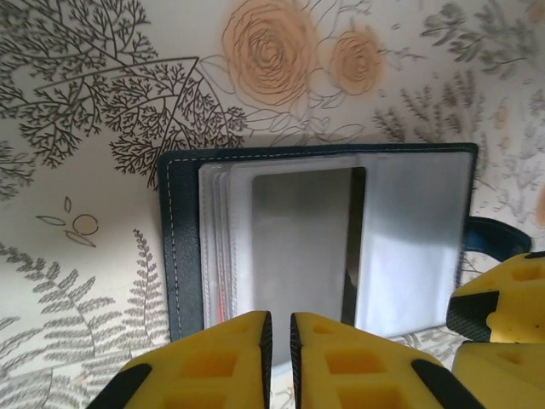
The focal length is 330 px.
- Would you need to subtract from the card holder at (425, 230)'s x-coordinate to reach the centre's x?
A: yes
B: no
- A: yes
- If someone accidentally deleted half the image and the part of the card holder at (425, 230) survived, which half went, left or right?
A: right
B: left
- B: left
